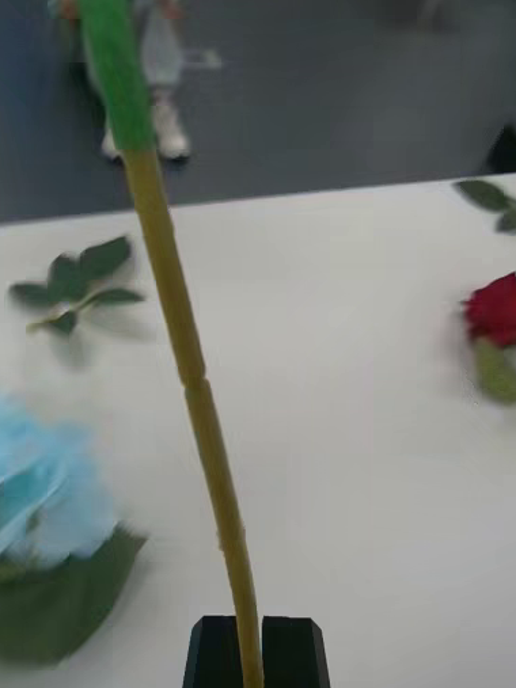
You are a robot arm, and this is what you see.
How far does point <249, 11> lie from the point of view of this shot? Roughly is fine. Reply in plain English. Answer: Point <249, 11> sits 290 cm from the camera.
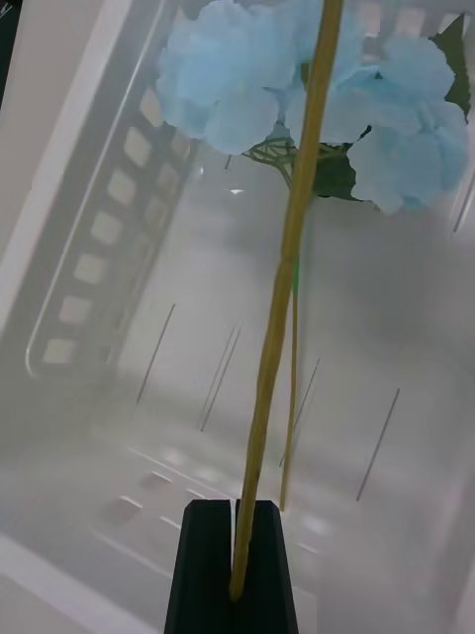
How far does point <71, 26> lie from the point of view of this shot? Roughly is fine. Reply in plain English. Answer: Point <71, 26> sits 32 cm from the camera.
